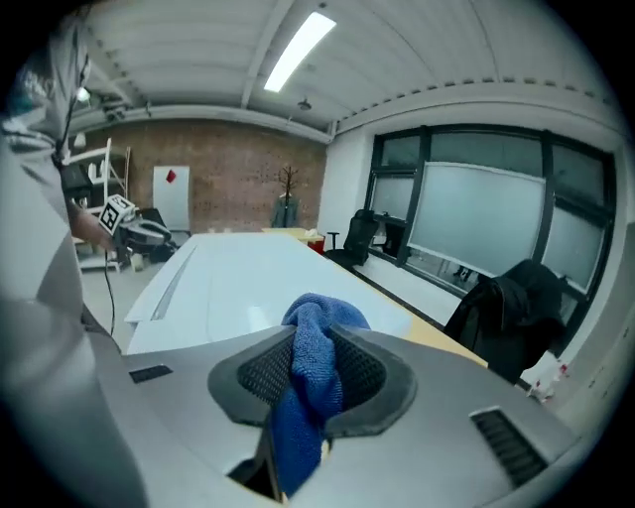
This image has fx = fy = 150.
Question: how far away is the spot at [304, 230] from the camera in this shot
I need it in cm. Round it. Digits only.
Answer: 210

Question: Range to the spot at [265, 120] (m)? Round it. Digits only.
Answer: 2.03

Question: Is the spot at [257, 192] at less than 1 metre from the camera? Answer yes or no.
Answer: no

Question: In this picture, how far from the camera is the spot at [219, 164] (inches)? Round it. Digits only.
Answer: 88

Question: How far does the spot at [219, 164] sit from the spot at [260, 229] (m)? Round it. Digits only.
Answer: 1.50

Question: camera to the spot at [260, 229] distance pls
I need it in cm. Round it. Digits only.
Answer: 305

